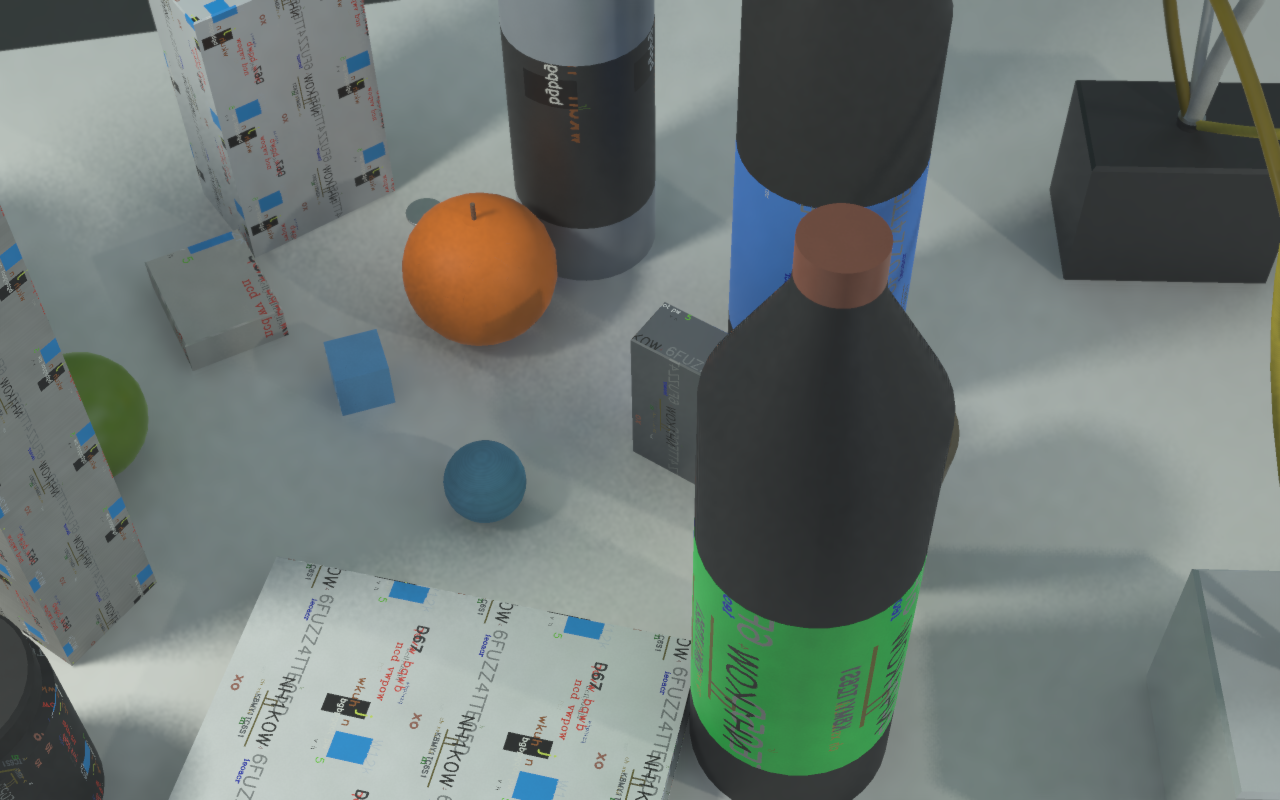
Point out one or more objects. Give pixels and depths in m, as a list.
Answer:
- block (359, 372): 0.873 m
- ball (484, 481): 0.819 m

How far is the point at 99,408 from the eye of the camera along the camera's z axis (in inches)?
32.51

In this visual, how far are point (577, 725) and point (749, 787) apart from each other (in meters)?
0.078

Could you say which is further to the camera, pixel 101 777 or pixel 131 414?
pixel 131 414

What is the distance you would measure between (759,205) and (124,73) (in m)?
0.473

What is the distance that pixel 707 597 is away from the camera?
25.85 inches

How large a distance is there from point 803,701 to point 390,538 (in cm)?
25.6

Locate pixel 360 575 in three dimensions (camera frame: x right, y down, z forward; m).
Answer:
(-0.128, 0.080, 0.800)

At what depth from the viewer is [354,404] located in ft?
2.908

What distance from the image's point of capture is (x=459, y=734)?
2.455 ft

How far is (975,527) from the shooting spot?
843 mm

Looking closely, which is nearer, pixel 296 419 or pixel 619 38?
pixel 619 38

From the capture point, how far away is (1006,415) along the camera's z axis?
2.907 ft

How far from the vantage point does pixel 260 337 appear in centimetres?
91.6

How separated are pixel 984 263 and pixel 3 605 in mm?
531

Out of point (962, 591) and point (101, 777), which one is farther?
point (962, 591)

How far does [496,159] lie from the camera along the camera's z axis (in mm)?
1008

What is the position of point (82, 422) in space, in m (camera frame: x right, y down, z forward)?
(-0.232, 0.009, 0.727)
